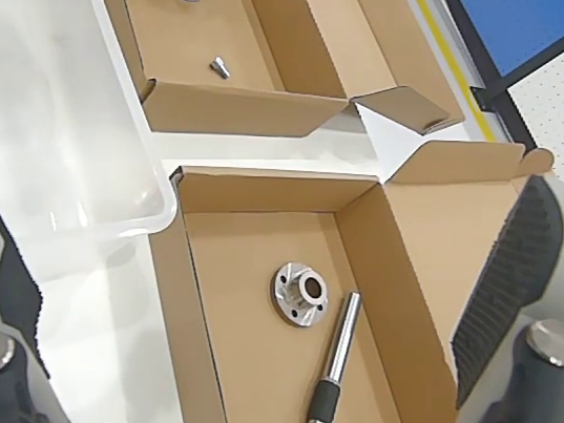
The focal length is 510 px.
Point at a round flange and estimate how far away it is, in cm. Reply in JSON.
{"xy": [299, 290], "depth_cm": 41.5}
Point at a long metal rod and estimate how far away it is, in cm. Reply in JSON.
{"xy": [327, 390], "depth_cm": 37.6}
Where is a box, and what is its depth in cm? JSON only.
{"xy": [313, 24], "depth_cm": 53.7}
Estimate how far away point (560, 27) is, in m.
2.114
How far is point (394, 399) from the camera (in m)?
0.417
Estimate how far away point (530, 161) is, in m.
0.548
